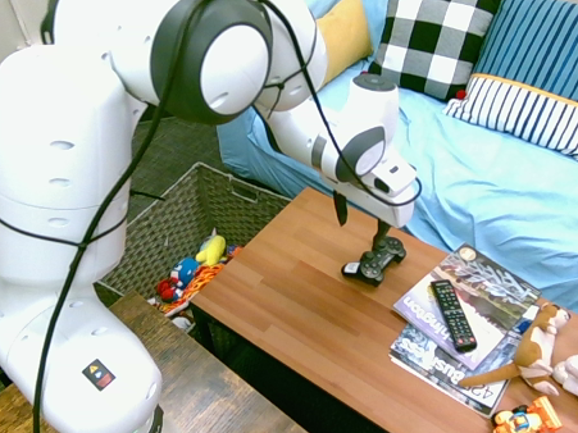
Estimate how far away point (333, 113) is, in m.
0.768
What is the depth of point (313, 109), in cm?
77.3
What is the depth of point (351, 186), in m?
0.927
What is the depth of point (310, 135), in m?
0.753
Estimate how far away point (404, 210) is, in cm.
86.3
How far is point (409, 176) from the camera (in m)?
0.847
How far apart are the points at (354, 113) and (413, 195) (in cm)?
20.4
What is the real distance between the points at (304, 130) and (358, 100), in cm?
9.1
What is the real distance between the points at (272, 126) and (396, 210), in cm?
26.1
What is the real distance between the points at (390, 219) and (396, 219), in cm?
1.7
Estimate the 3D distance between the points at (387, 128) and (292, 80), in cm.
29.7
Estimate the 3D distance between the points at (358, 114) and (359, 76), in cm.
7.6
